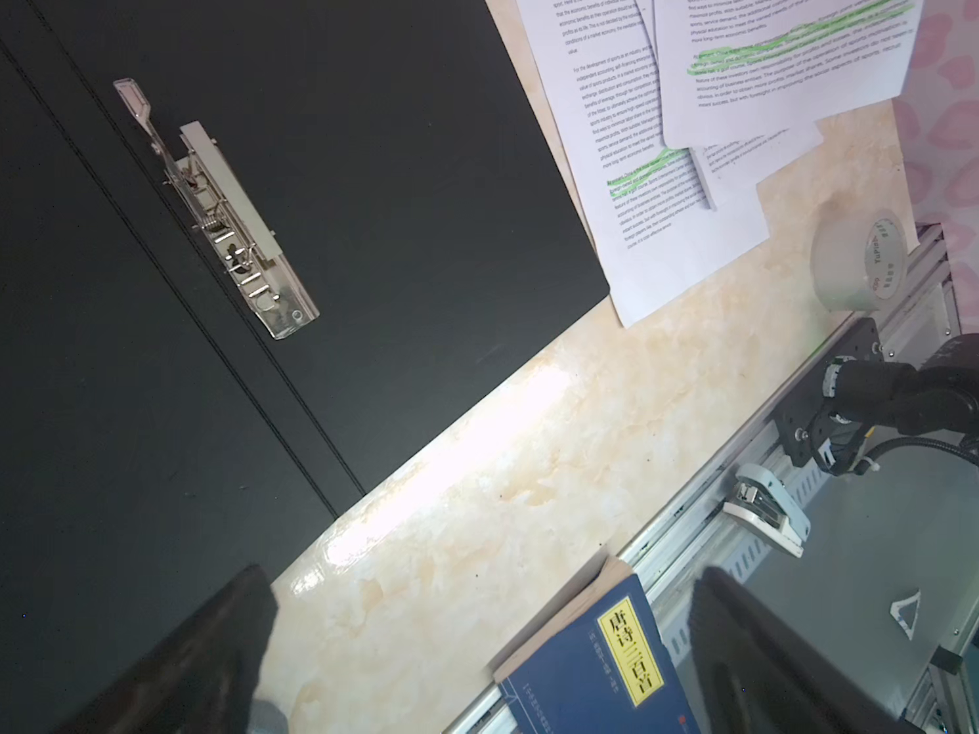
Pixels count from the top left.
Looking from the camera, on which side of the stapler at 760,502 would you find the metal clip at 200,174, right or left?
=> left
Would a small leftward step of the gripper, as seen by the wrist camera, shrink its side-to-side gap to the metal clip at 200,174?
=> yes
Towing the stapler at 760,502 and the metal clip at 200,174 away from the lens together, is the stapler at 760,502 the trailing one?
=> no
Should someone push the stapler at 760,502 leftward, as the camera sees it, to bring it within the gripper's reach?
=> yes
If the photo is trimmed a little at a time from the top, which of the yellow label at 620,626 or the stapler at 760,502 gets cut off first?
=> the stapler
